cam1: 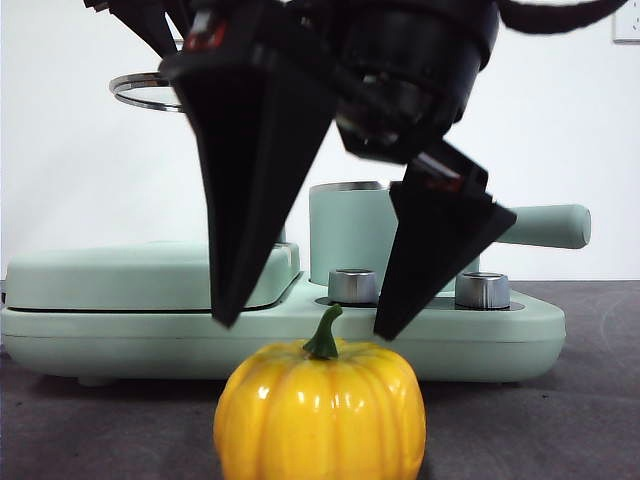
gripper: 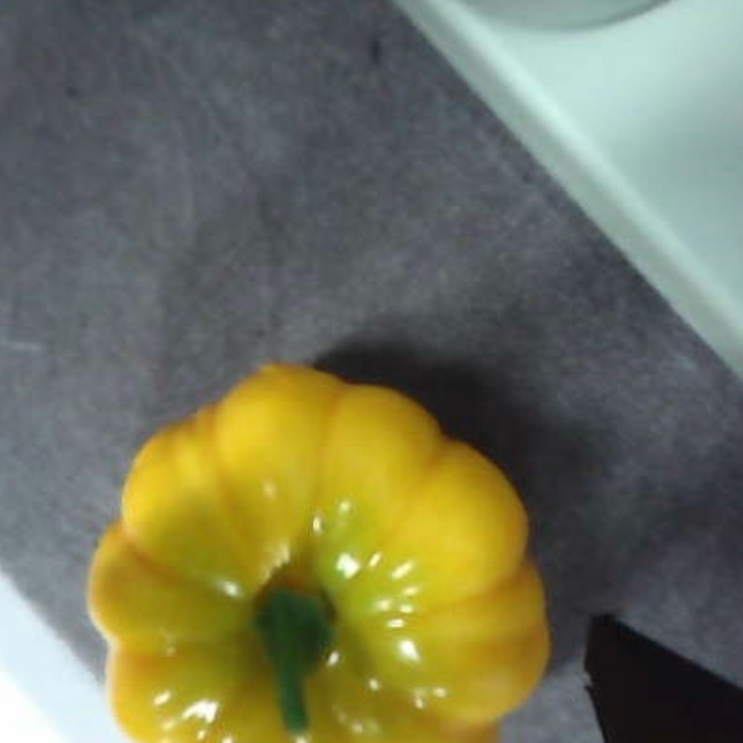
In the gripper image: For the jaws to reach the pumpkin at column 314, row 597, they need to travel 0.006 meters right, 0.001 meters up and 0.012 meters forward.
